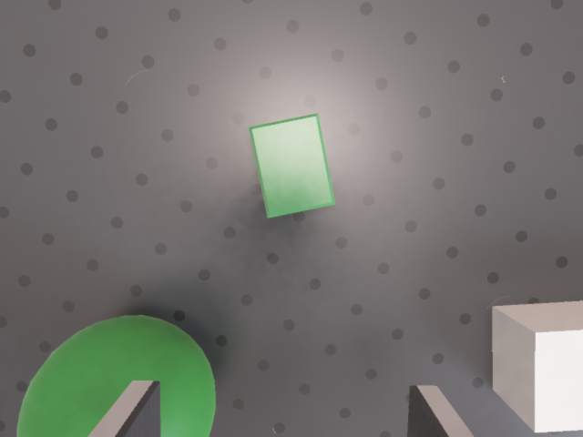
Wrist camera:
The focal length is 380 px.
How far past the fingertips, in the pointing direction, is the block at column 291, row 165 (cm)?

4.6 cm.

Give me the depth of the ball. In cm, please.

10.6 cm.

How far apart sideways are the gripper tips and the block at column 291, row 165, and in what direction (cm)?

Right: 0.2 cm.

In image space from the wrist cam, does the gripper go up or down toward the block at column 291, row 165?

Up.

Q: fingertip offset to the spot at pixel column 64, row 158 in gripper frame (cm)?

Left: 8.6 cm; up: 6.8 cm; forward: 5.9 cm.

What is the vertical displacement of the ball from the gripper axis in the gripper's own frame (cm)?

Up: 0.7 cm.

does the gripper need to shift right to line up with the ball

No.

